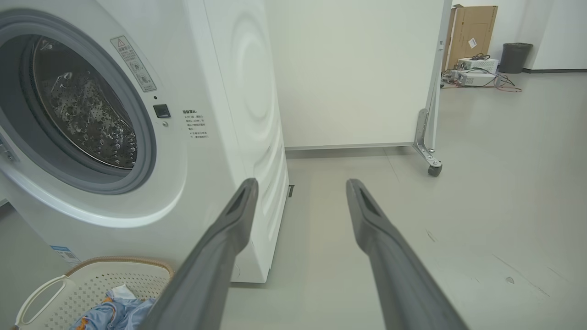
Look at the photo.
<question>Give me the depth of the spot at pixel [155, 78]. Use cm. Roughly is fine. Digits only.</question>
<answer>32</answer>
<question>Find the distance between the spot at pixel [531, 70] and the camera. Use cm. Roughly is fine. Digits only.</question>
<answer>214</answer>
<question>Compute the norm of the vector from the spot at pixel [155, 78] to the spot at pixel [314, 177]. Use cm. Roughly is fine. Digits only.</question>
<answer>75</answer>
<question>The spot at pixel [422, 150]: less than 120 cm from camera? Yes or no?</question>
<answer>yes</answer>
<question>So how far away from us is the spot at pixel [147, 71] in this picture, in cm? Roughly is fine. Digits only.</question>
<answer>32</answer>
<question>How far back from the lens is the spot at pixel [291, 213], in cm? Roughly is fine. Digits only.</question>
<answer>81</answer>
